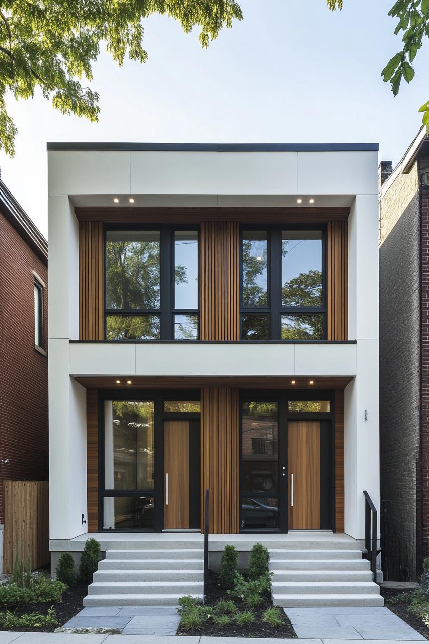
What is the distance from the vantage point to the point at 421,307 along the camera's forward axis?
9.62 metres

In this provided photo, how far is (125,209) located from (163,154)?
1.19 m

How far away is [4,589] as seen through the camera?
24.5 feet

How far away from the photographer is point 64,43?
922 cm

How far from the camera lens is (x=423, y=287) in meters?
9.64

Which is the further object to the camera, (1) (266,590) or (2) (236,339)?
(2) (236,339)

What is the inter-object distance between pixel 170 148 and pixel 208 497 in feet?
19.5

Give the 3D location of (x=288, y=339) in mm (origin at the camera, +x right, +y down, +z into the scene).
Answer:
(1318, 310, 9969)

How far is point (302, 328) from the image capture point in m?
10.2

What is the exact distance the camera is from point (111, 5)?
8.36 m

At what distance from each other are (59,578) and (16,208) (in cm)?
678

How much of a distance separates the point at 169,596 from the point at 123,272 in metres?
5.47

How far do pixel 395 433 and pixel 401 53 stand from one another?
8.24m

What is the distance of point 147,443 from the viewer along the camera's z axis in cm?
1029

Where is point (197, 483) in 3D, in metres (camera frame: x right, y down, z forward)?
(-0.31, 2.95, 10.19)

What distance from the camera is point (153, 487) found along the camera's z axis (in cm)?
1013

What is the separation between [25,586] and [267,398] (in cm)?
497

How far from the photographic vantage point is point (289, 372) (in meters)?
9.40

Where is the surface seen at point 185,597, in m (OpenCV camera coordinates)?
(-0.40, 3.76, 7.59)

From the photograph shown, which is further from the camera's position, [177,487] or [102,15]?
[177,487]
